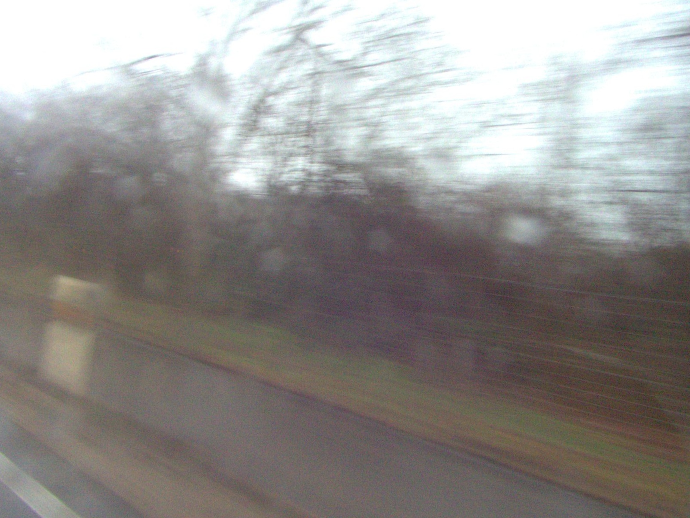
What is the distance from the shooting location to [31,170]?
13.7 m

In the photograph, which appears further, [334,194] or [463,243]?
[334,194]

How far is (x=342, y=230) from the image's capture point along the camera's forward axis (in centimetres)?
806

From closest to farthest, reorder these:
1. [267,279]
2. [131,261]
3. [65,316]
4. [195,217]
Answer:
[65,316]
[267,279]
[195,217]
[131,261]

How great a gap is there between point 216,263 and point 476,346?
7.81 metres

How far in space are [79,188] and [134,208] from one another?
1904mm

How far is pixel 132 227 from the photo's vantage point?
14201 millimetres

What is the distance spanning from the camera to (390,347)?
344 inches

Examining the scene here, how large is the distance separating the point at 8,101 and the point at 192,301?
9.68m

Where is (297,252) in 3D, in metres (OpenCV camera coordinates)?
(-1.13, -0.14, 10.27)

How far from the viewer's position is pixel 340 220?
30.2ft

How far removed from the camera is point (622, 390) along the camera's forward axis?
6.98m

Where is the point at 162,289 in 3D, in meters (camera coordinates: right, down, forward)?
(-4.77, 0.77, 11.20)

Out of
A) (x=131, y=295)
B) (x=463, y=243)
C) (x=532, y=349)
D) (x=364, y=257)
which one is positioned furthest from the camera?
(x=131, y=295)

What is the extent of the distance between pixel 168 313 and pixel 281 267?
287 cm

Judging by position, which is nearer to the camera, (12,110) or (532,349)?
(532,349)

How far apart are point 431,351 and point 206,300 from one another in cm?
591

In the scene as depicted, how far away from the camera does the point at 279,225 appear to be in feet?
32.4

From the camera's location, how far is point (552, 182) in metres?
6.14

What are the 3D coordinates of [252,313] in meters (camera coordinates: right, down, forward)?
(-2.30, 1.29, 10.54)

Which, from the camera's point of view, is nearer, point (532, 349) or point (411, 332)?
point (532, 349)

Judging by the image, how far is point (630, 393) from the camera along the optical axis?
6136 millimetres

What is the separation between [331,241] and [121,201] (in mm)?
8367
